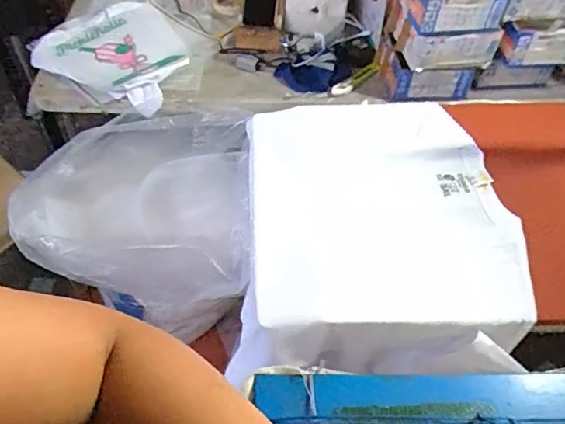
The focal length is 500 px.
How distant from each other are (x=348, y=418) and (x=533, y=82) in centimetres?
98.4

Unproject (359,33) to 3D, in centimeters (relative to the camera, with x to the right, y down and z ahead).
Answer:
(18.3, -42.8, 121.3)

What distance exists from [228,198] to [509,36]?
25.51 inches

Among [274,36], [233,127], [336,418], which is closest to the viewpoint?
[336,418]

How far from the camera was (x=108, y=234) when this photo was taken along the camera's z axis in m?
1.127

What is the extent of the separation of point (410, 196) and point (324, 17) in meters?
0.684

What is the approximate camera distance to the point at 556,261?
70.5 cm

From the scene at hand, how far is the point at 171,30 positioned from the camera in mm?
1275

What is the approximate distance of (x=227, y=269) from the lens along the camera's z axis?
39.99 inches

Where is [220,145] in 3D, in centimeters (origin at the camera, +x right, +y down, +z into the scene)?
(-13.5, -14.5, 108.4)

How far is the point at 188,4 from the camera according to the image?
4.470ft

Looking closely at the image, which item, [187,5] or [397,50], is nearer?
[397,50]

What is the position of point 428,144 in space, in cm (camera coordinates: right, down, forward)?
(22.4, -10.5, 79.0)

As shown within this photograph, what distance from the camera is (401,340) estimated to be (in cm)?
62.3

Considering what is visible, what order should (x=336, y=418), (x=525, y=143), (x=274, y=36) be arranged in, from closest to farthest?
(x=336, y=418) < (x=525, y=143) < (x=274, y=36)

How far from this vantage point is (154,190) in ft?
3.694

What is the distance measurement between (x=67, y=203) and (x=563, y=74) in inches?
45.15

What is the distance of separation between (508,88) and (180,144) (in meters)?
0.750

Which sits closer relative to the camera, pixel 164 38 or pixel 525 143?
pixel 525 143

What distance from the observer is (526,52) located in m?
1.032

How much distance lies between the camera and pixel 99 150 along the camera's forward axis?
3.643ft

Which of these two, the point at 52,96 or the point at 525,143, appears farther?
the point at 52,96

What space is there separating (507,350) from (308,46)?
81.5 centimetres
